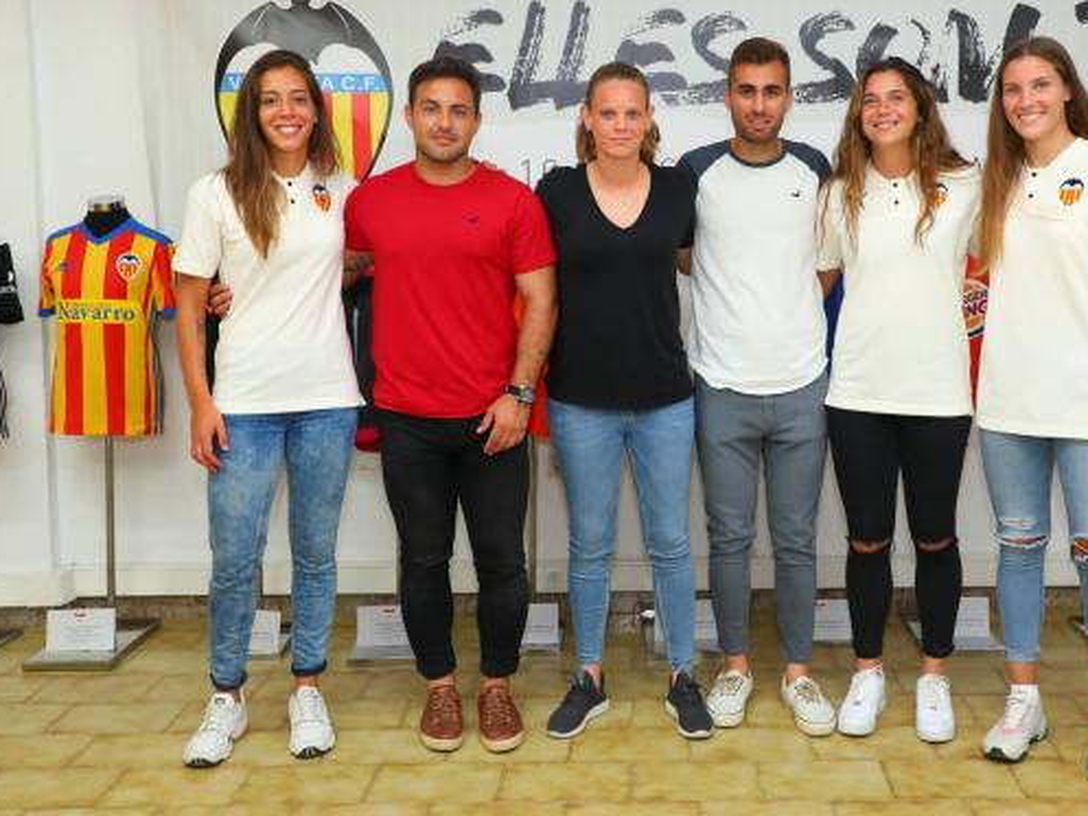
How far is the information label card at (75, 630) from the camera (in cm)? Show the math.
Opposite edges: (45, 630), (116, 630)
Actual size ≈ 19.6 cm
Apparent size = 116 - 45 = 71 px
Focal length ≈ 1130 px
Distance from the camera = focal length · actual size / apparent size = 1130 · 19.6 / 71 = 311.9 cm
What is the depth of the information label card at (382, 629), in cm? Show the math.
Opposite edges: (355, 633), (407, 633)
Actual size ≈ 14.3 cm
Apparent size = 407 - 355 = 52 px
Distance from the camera = focal length · actual size / apparent size = 1130 · 14.3 / 52 = 310.8 cm
